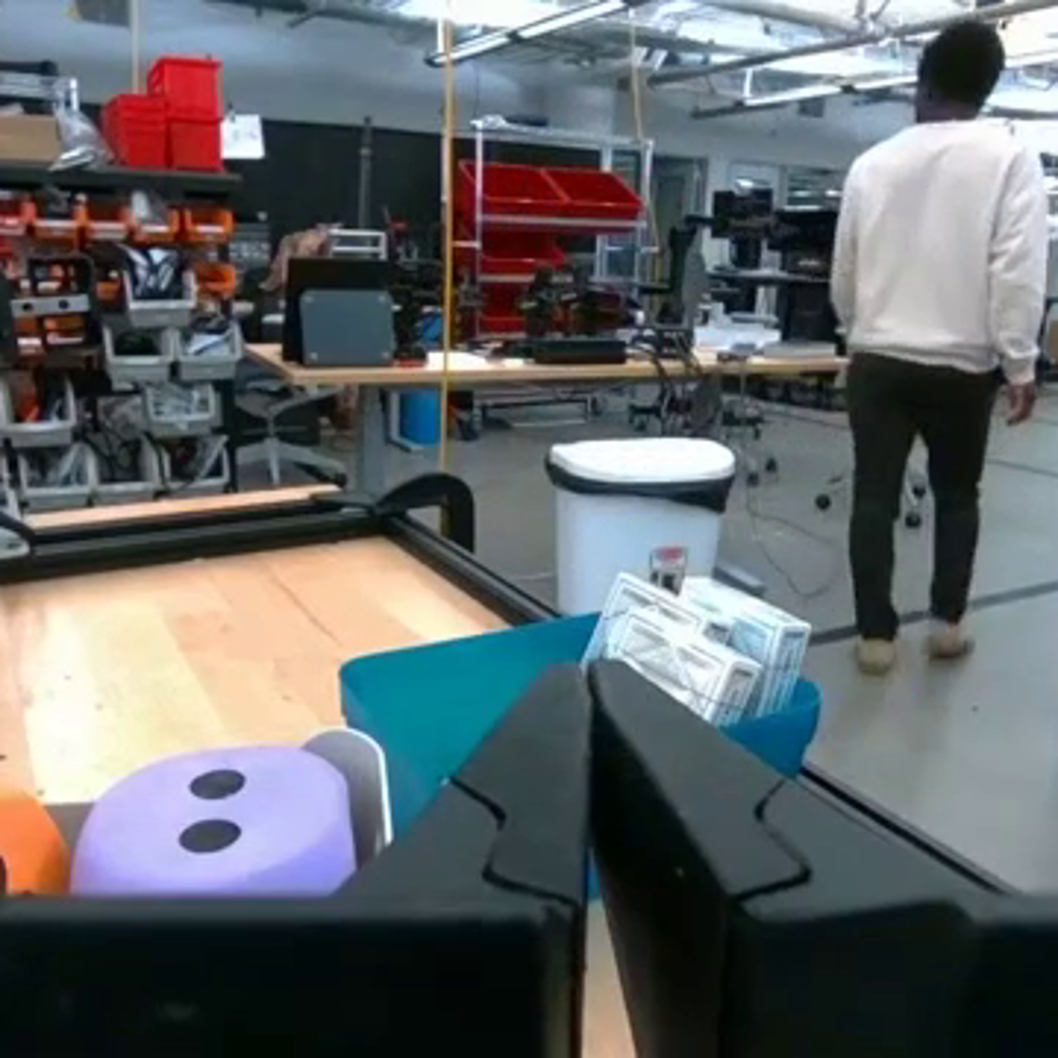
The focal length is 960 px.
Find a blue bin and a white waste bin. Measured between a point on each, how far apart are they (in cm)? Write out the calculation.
Blue bin: pixel (433, 692), depth ≈ 44.7 cm
White waste bin: pixel (642, 489), depth ≈ 218.3 cm
Gap in the image plane ≈ 42.0 cm
Depth gap = 218.3 - 44.7 = 173.6 cm
Straight-line distance = √(gap in the image plane² + depth gap²) = √(42.0² + 173.6²) = 178.6 cm
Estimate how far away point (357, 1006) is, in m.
0.04
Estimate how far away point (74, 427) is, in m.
2.30
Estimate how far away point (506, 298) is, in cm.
378.7
